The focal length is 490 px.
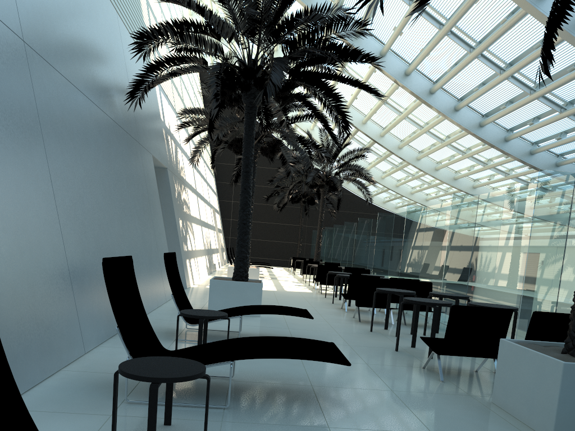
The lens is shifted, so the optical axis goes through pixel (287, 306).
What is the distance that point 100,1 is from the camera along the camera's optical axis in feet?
27.7

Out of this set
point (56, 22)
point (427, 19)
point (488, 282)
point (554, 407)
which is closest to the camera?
point (554, 407)

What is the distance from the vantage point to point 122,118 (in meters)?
8.77

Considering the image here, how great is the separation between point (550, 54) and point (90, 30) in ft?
21.3

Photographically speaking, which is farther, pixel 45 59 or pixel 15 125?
pixel 45 59

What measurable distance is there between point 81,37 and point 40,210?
3.72 metres

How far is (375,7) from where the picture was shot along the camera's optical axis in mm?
4837

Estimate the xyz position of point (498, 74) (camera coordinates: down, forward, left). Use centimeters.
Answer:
(-624, 1317, -567)

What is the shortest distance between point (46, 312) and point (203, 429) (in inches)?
83.9

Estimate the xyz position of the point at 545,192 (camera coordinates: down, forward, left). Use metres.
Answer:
(-1.52, 6.48, -3.42)

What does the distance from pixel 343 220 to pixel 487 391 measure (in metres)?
30.0

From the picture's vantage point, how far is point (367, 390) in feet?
16.0

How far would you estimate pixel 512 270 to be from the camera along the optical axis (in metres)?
7.91

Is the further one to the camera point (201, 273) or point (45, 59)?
point (201, 273)

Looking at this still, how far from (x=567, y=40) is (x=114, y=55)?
28.6 ft

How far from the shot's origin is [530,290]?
21.8ft

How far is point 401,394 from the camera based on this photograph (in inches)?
191

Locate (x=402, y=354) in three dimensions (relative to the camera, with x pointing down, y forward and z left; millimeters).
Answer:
(676, 6837, -1604)

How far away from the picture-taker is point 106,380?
4502 mm

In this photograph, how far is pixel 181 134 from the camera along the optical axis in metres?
17.5

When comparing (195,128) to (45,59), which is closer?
(45,59)

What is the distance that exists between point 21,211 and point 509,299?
7.00 metres

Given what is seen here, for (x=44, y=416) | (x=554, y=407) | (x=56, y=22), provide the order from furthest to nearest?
(x=56, y=22), (x=554, y=407), (x=44, y=416)
